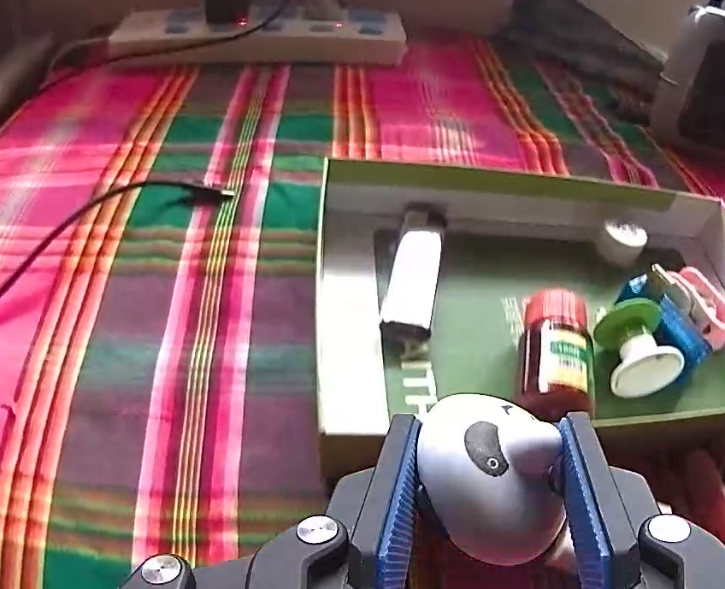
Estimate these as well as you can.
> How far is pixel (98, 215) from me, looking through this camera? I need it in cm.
Roughly 26.2 centimetres.
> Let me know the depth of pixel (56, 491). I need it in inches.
Close to 6.6 inches.
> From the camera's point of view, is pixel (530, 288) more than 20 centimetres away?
Yes.
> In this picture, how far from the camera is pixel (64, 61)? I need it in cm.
Pixel (64, 61) sits about 39.8 centimetres away.
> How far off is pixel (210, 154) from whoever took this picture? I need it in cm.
It's about 30.6 centimetres away.
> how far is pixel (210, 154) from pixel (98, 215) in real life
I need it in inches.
Looks like 3.1 inches.
